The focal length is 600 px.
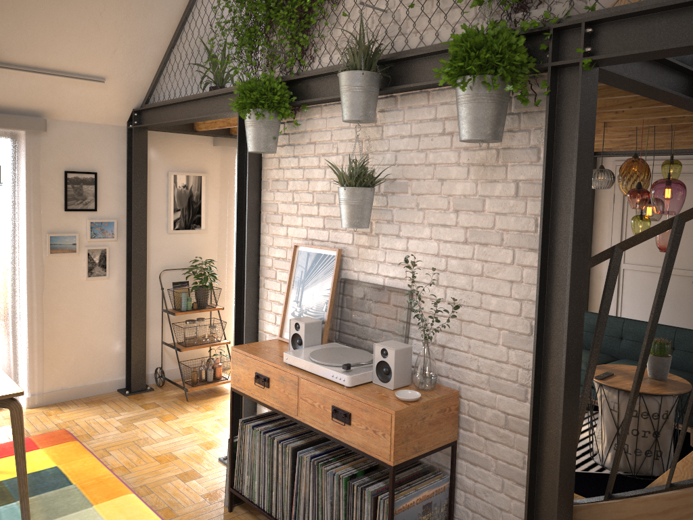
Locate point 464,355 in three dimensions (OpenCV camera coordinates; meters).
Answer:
(0.54, 0.55, 2.74)

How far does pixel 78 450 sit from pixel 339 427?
239 centimetres

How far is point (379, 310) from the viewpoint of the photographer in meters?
3.11

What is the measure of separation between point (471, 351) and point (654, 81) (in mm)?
1504

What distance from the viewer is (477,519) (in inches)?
107

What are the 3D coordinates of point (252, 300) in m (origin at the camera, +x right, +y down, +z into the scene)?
(-0.62, 0.43, 3.95)

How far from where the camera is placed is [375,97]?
2.91m

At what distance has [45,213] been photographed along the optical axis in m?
4.91

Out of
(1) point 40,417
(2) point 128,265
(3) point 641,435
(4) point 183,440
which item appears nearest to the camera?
(3) point 641,435

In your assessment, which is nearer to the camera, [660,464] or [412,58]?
[412,58]

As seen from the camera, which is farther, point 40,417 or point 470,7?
point 40,417

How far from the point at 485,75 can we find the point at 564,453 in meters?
1.48

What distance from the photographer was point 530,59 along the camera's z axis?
238 centimetres

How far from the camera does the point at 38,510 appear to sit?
11.0ft

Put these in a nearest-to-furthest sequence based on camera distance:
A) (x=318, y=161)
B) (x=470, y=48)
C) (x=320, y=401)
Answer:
(x=470, y=48) < (x=320, y=401) < (x=318, y=161)

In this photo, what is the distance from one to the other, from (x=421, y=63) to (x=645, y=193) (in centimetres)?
215

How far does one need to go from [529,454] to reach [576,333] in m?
0.53

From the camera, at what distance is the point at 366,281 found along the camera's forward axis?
10.5ft

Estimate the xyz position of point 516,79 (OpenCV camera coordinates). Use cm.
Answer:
(66, -60, 233)

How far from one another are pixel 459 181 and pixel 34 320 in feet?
12.6

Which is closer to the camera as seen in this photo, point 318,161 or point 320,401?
point 320,401

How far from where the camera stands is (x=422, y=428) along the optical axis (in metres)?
2.57

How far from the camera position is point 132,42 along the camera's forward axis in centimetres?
461
